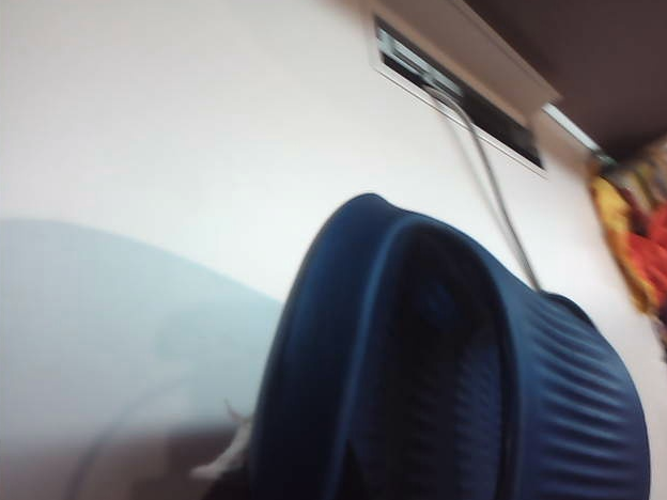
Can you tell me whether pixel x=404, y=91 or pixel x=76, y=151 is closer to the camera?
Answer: pixel x=76, y=151
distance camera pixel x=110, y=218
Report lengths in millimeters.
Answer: 232
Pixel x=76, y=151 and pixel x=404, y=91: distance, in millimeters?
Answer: 336
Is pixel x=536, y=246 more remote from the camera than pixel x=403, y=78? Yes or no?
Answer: yes
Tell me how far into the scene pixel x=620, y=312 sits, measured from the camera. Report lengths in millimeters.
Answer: 764
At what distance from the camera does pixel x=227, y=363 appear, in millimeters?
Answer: 251
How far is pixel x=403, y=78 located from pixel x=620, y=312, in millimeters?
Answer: 544
